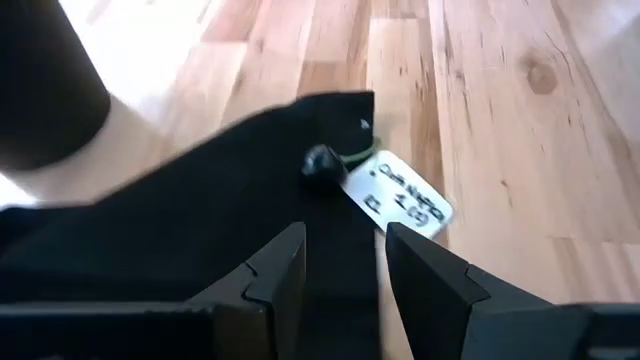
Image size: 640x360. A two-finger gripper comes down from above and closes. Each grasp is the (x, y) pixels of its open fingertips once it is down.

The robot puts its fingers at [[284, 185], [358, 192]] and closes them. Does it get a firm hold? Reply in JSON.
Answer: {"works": false, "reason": "slips"}

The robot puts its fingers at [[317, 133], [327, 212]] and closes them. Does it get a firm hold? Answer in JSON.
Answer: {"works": true}

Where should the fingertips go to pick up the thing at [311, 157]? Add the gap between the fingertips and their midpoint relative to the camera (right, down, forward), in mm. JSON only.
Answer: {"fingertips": [[323, 140], [323, 203]], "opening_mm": 38, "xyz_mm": [1, -6, 167]}

